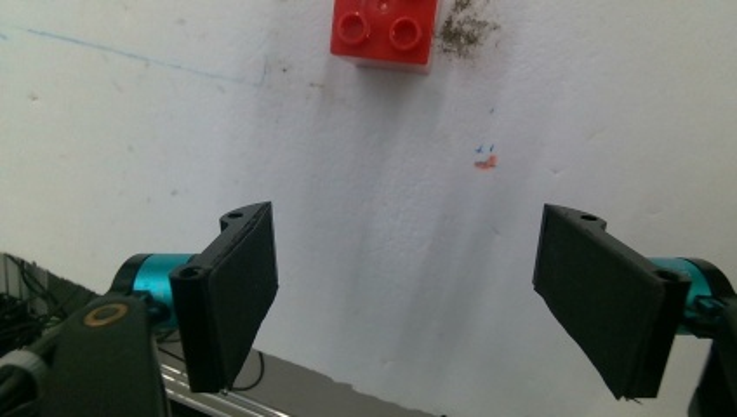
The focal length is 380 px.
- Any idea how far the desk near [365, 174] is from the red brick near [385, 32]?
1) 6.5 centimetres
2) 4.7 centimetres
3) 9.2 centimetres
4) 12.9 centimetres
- 1
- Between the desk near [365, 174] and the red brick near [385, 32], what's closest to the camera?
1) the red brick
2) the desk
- 1
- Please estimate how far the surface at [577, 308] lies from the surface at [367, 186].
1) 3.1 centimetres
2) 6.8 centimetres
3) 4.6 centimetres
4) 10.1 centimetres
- 4
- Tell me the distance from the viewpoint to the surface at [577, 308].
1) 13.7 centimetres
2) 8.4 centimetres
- 2
